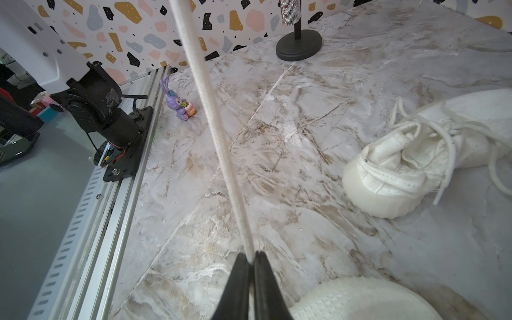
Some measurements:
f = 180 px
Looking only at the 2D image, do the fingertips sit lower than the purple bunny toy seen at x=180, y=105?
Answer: yes
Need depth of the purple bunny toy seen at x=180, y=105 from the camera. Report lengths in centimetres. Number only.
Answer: 39.8
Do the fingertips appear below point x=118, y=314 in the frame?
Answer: no
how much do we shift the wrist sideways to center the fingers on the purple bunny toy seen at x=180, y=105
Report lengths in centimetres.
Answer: 16.2 to the left
